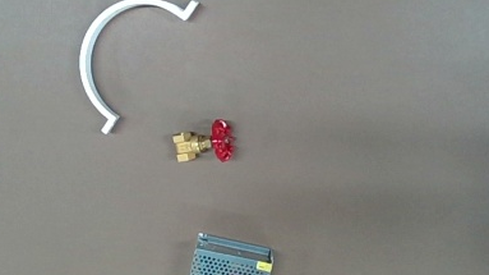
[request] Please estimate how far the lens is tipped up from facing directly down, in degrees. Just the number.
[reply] 9
